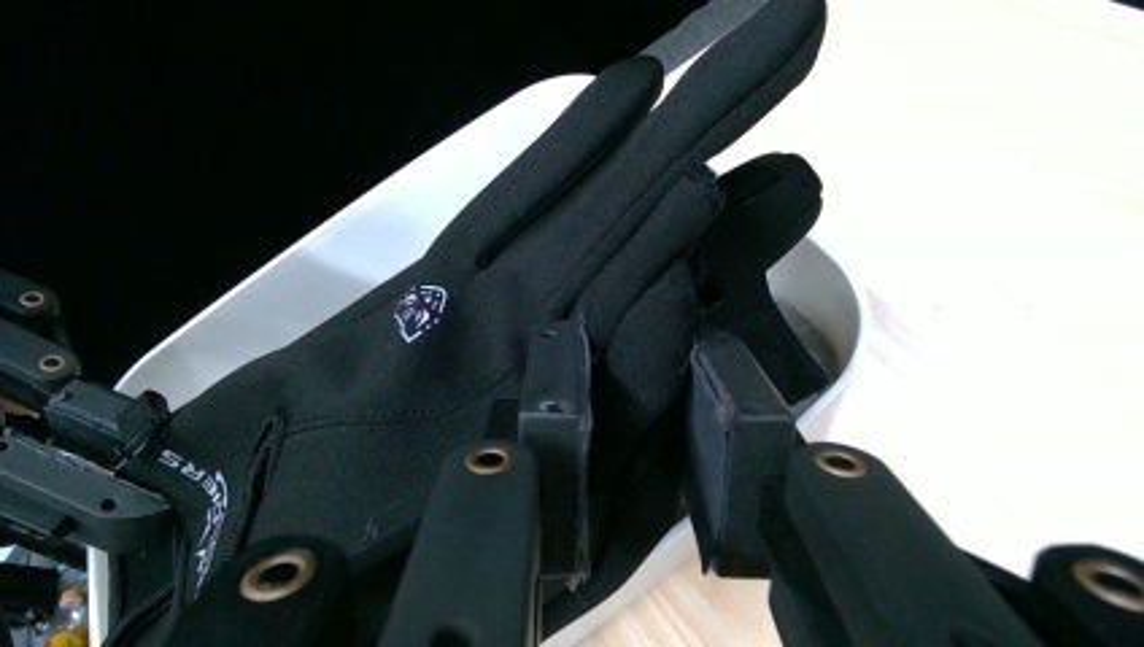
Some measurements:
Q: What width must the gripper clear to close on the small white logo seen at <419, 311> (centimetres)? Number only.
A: 1.3
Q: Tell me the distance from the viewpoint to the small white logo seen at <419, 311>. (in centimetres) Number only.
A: 12.5
